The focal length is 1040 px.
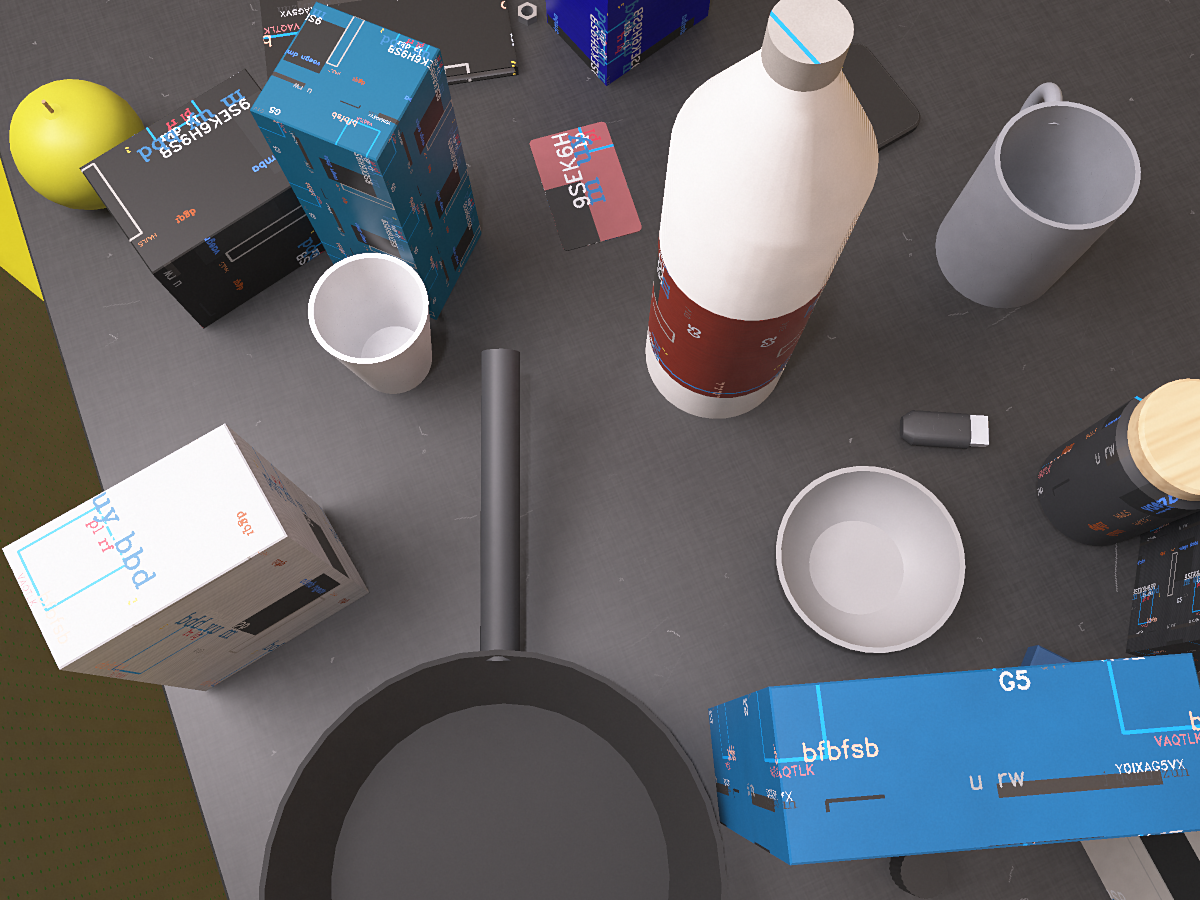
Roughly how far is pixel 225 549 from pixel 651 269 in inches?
13.37

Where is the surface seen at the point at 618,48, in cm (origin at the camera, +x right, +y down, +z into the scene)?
(1.2, -26.5, 68.6)

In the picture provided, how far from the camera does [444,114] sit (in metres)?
0.542

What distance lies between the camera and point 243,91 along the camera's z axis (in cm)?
62.1

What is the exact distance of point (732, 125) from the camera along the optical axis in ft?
1.316

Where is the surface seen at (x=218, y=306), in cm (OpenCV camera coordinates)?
(-24.0, -9.0, 65.5)

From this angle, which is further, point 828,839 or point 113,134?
point 113,134

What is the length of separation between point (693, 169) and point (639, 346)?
0.244 metres

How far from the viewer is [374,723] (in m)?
0.572

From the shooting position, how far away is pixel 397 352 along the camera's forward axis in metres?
0.576

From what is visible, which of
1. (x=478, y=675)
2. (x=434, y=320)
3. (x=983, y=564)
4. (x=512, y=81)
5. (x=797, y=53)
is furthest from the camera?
(x=512, y=81)

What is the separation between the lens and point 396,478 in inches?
25.16

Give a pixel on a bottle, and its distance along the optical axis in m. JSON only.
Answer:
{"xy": [757, 211], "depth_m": 0.416}

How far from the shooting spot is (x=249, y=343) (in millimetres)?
663

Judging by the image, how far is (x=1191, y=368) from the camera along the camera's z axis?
660mm

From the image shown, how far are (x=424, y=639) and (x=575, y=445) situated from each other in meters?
0.148

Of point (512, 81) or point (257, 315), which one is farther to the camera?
point (512, 81)

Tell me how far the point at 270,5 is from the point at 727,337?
0.434 metres

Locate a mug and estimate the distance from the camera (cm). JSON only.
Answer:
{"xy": [1051, 180], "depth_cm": 65.4}
